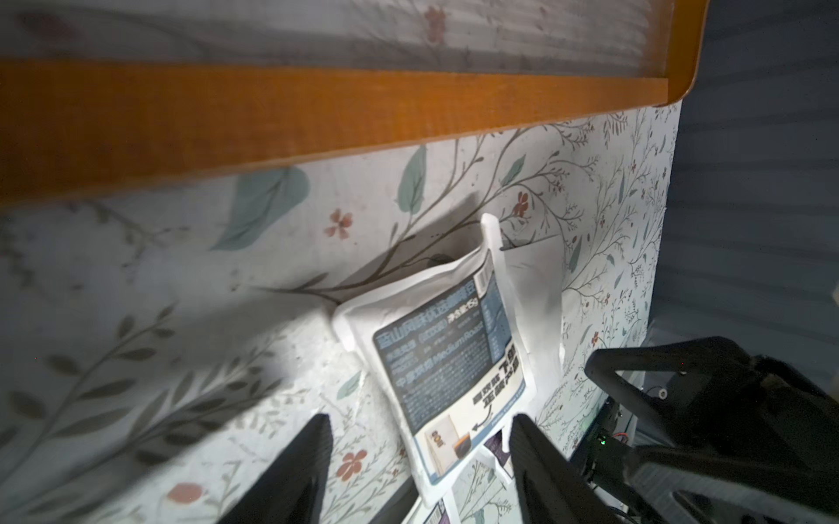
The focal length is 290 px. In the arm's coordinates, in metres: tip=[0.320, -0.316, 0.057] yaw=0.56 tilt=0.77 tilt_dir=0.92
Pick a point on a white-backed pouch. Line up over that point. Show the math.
White-backed pouch: pixel (432, 333)
Spot straight below the gripper: (353, 372)
Gap right in the image ≈ 0.030 m
Gap up in the image ≈ 0.013 m
Image right, in the arm's axes = (cos(yaw), sin(yaw)) = (cos(0.56), sin(0.56)) = (0.847, 0.531)
Image up, in the arm's axes = (-sin(yaw), cos(yaw)) = (-0.531, 0.847)
Move = gap right × image right + gap up × image up = 0.030 × (0.847, 0.531) + 0.013 × (-0.531, 0.847) = (0.019, 0.027) m
Goal = tip + move = (0.320, -0.316) + (0.019, 0.027) = (0.339, -0.289) m
Distance to move = √(0.019² + 0.027²) = 0.033 m
Already lined up (within 0.02 m)? 0.033 ≥ 0.02, so no
